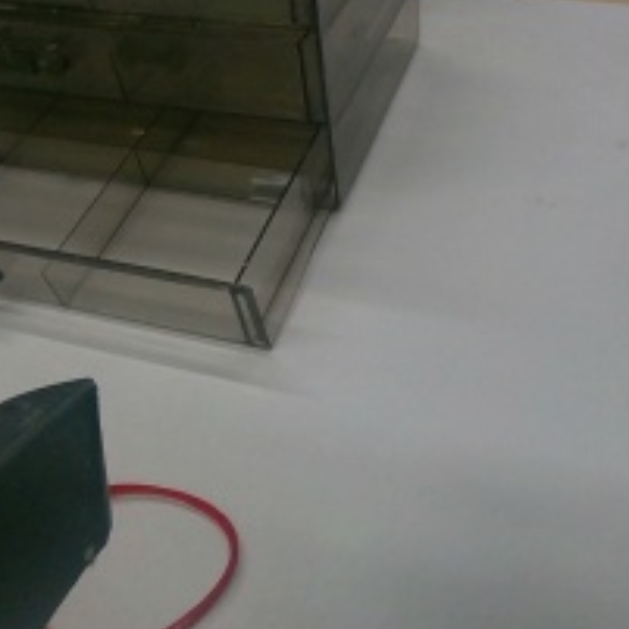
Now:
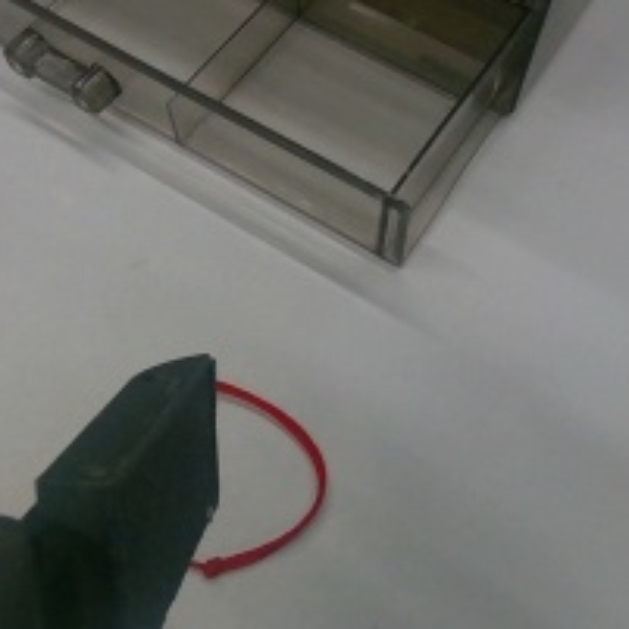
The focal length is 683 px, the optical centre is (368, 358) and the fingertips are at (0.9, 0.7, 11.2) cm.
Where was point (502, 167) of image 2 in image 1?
[345, 249]
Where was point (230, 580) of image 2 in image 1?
out of view
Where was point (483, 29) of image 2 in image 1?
[289, 149]
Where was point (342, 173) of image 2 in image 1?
[191, 279]
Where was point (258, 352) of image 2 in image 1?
[157, 450]
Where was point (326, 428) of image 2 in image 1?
[232, 498]
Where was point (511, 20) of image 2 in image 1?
[309, 135]
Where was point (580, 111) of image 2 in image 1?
[400, 190]
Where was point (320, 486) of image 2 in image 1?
[233, 551]
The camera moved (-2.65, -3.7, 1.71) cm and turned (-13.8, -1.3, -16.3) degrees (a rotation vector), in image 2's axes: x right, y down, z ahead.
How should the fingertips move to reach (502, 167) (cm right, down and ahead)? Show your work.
Same point in image 1: (345, 249)
Lens distortion: small
Without the rotation = (345, 249) rotated by (13.8, 1.3, 16.3) degrees = (418, 72)
Parallax in y = 72 − 167 = -95 px
Pixels from centre = 72 − 358 = -286 px
Depth = (focal length × move down − pixels from centre × move ahead) ÷ parallax = (683 × (-3.7) − (-286) × 1.71) ÷ (-95) = (-2527.1 − (-489.06)) ÷ (-95) = -2038.04 ÷ (-95) = 21.5 cm
Right of the camera = (x − centre x) × depth ÷ focal length = (502 − 368) × 21.5 ÷ 683 = 4.2 cm
Down from the camera = (y − centre y) × depth ÷ focal length = (167 − 358) × 21.5 ÷ 683 = -6.0 cm
Offset = (right, down, depth) − fingertips = (4.2, -6.0, 21.5) − (0.9, 0.7, 11.2) = (3.3, -6.7, 10.3) cm
Between the fingers? no
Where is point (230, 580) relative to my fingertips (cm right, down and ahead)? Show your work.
Same point in image 1: out of view, so can't triangulate
Estimated depth ≈ 16.1 cm
Right of the camera = (x − centre x) × depth ÷ focal length = (230 − 368) × 16.1 ÷ 683 = -3.3 cm
Down from the camera = (y − centre y) × depth ÷ focal length = (580 − 358) × 16.1 ÷ 683 = 5.2 cm
Offset = (right, down, depth) − fingertips = (-3.3, 5.2, 16.1) − (0.9, 0.7, 11.2) = (-4.2, 4.5, 4.9) cm
Between the fingers? no
